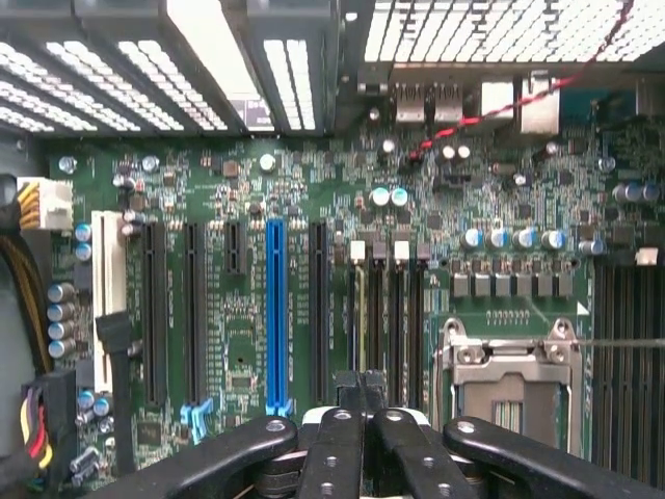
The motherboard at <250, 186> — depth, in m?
It's roughly 0.205 m from the lens.

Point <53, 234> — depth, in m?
It's roughly 0.205 m from the lens.

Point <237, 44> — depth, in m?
It's roughly 0.110 m from the lens.

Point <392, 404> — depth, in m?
It's roughly 0.202 m from the lens.

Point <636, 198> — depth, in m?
It's roughly 0.197 m from the lens.

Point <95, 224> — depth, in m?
It's roughly 0.190 m from the lens.

